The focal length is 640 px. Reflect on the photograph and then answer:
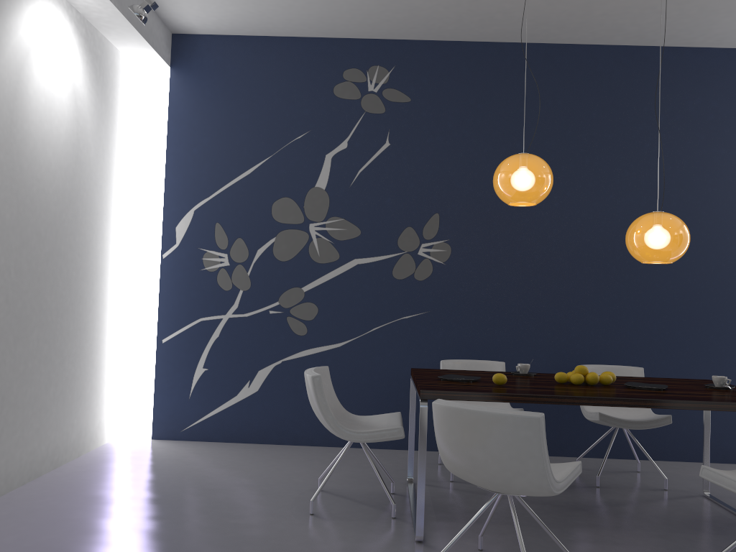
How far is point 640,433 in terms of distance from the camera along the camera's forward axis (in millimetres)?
5305

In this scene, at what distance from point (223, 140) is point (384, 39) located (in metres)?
1.64

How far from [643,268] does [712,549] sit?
8.43 ft

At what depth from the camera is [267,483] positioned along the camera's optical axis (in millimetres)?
4240

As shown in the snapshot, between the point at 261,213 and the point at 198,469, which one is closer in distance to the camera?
the point at 198,469

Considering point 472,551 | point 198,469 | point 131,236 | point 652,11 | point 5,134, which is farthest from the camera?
point 131,236

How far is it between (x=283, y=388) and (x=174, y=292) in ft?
4.07

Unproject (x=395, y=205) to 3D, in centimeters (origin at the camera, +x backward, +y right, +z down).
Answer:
(-544, 24, -60)

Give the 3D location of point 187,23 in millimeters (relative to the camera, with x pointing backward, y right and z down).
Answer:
(-5327, -1511, -2111)

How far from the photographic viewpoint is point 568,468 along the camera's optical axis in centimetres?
290

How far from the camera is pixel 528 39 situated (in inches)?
213

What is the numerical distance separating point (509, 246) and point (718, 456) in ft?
8.00

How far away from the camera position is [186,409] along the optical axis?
5400mm

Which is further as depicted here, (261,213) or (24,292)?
(261,213)

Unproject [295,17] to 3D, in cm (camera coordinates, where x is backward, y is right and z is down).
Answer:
(-514, -59, -209)

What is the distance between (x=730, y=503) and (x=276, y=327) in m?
3.54

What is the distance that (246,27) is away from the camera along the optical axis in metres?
5.37

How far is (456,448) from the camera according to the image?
2747 mm

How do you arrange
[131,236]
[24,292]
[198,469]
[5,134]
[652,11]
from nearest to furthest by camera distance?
[5,134], [24,292], [198,469], [652,11], [131,236]

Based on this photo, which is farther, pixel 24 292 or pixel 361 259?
pixel 361 259

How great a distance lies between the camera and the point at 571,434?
5315 mm

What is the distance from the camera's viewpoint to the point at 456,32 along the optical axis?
17.4 ft

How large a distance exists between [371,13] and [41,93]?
249cm
